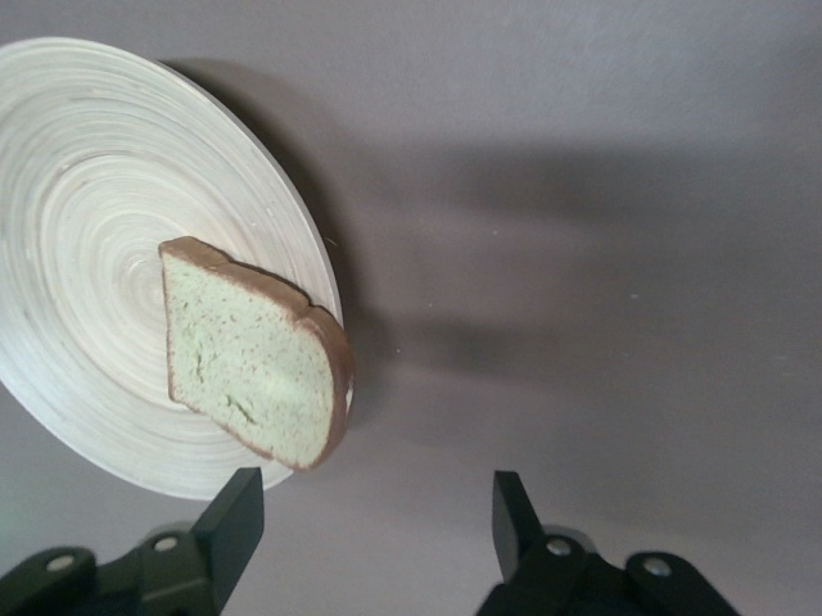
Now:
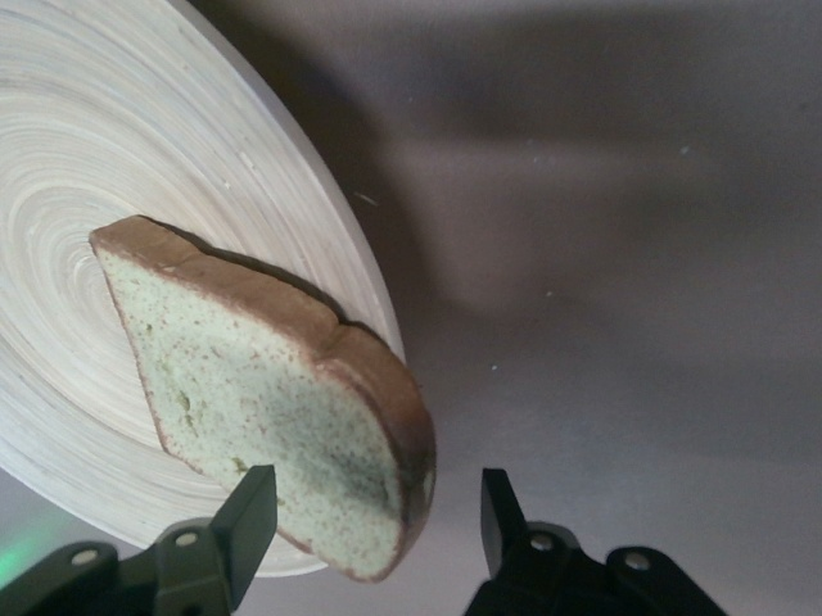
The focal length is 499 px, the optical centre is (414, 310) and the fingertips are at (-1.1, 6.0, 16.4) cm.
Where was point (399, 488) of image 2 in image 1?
[333, 394]
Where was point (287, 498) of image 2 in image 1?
[261, 417]
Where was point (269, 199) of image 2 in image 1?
[278, 234]
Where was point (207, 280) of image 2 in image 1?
[236, 274]
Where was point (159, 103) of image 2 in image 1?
[224, 177]
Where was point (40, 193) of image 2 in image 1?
[123, 216]
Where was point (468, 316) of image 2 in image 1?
[382, 316]
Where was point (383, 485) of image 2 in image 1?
[324, 394]
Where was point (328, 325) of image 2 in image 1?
[303, 303]
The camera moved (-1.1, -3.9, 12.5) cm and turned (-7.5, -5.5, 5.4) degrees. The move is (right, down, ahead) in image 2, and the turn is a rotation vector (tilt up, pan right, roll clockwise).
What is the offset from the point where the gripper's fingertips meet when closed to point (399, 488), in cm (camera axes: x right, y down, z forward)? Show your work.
In image 1: (333, 394)
Lens distortion: small
Corrected for the turn = (333, 394) rotated by (7.5, 5.5, -5.4) degrees = (387, 332)
Shift in y = 332 − 488 = -156 px
Pixels from centre = 332 − 310 = 22 px
Depth = (focal length × move down − pixels from centre × move ahead) / shift = (499 × (-3.9) − 22 × 12.5) / (-156) = (-1946.1 − 275) / (-156) = -2221.1 / (-156) = 14.2 cm
Right of the camera = (x − centre x) × depth / focal length = (399 − 414) × 14.2 / 499 = -0.4 cm
Down from the camera = (y − centre y) × depth / focal length = (488 − 310) × 14.2 / 499 = 5.1 cm
From the fingertips = (right, down, depth) − fingertips = (-0.4, 5.1, 14.2) − (-1.1, 6.0, 16.4) = (0.7, -0.9, -2.2) cm
Would closing now pinch that exact spot? maybe
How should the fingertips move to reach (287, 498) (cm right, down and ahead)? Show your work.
In image 1: (261, 417)
Lens distortion: small
Corrected for the turn = (261, 417) rotated by (7.5, 5.5, -5.4) degrees = (322, 360)
Shift in y = 360 − 498 = -138 px
Pixels from centre = 360 − 310 = 50 px
Depth = (focal length × move down − pixels from centre × move ahead) / shift = (499 × (-3.9) − 50 × 12.5) / (-138) = (-1946.1 − 625) / (-138) = -2571.1 / (-138) = 18.6 cm
Right of the camera = (x − centre x) × depth / focal length = (287 − 414) × 18.6 / 499 = -4.7 cm
Down from the camera = (y − centre y) × depth / focal length = (498 − 310) × 18.6 / 499 = 7.0 cm
From the fingertips = (right, down, depth) − fingertips = (-4.7, 7.0, 18.6) − (-1.1, 6.0, 16.4) = (-3.6, 1.0, 2.2) cm
Would closing now pinch that exact spot? no
